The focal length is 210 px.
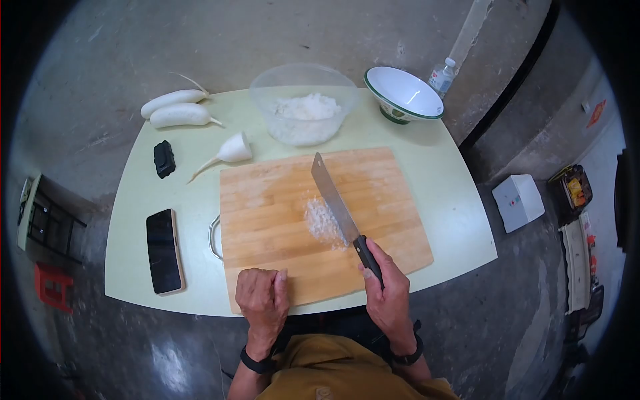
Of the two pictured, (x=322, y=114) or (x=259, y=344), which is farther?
(x=322, y=114)

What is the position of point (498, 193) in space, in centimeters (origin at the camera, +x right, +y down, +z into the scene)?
(159.9, -6.7, 130.3)

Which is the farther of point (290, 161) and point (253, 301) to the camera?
point (290, 161)

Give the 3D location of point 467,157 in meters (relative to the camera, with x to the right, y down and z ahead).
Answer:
(1.537, -0.445, 1.678)

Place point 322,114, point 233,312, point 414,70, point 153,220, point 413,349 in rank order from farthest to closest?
point 414,70 > point 322,114 > point 153,220 > point 233,312 > point 413,349

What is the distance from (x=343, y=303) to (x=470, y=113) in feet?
2.773

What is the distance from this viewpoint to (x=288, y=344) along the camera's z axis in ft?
1.225

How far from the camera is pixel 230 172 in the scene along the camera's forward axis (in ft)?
1.242

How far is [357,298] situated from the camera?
1.031ft

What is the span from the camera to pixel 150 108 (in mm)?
417

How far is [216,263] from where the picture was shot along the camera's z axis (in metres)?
0.320

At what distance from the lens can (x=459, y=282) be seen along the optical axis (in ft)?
3.380

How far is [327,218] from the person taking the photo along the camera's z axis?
35.4 cm

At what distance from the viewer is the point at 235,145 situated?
0.375 m

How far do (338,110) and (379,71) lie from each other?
0.225 meters

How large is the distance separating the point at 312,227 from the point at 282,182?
10.5 centimetres

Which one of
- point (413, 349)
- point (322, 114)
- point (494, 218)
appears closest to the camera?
point (413, 349)

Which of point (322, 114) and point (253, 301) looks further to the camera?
point (322, 114)

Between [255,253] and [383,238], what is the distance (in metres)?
0.227

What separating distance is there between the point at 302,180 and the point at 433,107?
423 millimetres

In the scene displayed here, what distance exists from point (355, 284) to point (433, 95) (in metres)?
0.539

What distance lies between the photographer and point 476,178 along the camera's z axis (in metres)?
1.573

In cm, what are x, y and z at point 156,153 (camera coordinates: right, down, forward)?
(-40.0, -11.8, 38.2)
